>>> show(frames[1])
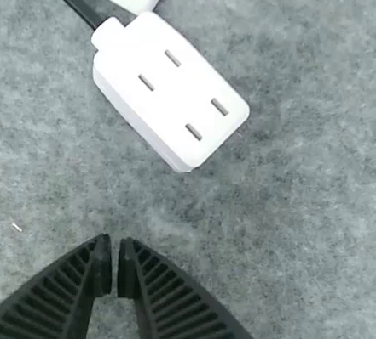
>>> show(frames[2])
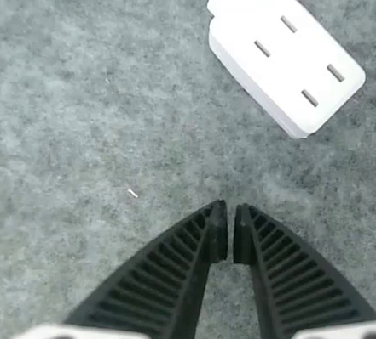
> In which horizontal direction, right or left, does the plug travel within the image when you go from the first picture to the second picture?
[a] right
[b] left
a
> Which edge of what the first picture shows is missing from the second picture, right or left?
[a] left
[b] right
b
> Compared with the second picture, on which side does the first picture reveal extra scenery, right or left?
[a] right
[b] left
a
